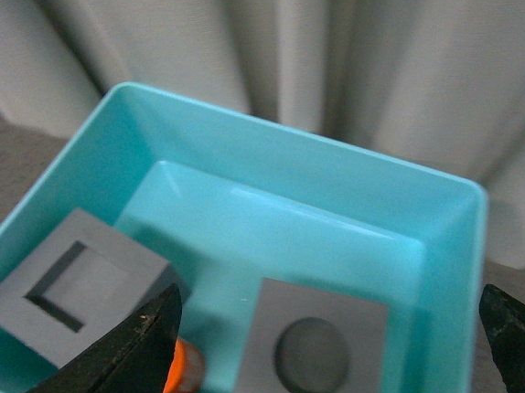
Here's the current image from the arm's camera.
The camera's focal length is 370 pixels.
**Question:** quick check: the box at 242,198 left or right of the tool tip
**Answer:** left

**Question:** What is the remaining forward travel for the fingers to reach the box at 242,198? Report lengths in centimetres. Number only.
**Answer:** 25.9

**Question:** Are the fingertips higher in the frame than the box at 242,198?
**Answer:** no

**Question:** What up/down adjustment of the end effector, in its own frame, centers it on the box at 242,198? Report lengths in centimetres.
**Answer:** 10.8 down

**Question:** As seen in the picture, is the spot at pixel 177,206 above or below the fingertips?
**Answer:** above

